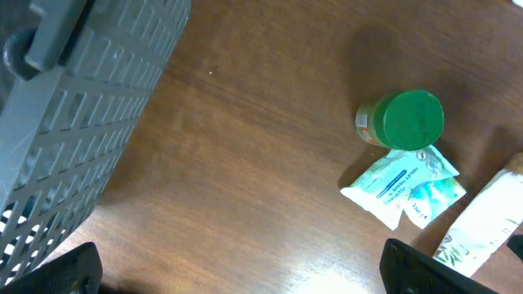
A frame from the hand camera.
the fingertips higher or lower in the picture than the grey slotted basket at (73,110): Lower.
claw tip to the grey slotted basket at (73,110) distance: 15.2 cm.
